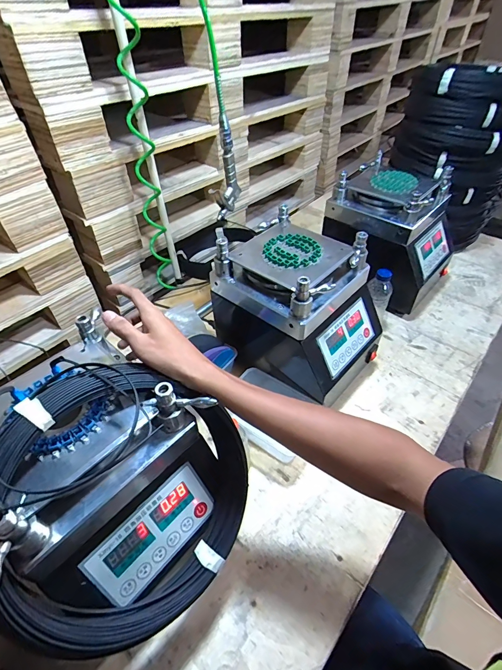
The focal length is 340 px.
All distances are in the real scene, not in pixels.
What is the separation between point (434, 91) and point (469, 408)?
1408 mm

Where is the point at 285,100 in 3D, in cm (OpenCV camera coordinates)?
(11.9, -82.2, 120.6)

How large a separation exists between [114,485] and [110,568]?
97 millimetres

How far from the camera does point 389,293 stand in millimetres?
793

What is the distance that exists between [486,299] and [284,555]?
34.05 inches

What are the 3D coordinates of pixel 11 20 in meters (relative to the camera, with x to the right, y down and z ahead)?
(-0.402, -0.528, 0.578)

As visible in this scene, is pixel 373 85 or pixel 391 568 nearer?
pixel 391 568

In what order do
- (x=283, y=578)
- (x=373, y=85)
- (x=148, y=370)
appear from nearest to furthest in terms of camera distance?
1. (x=148, y=370)
2. (x=283, y=578)
3. (x=373, y=85)

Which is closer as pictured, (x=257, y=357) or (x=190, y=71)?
(x=257, y=357)

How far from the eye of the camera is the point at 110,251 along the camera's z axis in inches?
35.26

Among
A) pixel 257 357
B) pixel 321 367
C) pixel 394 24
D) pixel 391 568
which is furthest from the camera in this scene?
pixel 394 24

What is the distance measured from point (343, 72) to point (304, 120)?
0.741 ft

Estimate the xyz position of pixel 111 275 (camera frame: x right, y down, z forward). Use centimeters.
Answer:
(-37.4, -15.9, 92.4)

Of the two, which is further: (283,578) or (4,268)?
(4,268)

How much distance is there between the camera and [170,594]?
15.32 inches

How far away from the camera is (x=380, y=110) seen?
1.631 meters

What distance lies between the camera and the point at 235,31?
2.898 ft

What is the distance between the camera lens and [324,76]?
120.7cm

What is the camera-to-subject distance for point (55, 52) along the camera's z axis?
0.639 meters

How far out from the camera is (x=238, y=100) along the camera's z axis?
99.5 centimetres

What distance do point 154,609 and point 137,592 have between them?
3.4cm

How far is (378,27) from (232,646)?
2.014 metres

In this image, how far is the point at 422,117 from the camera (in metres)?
0.879
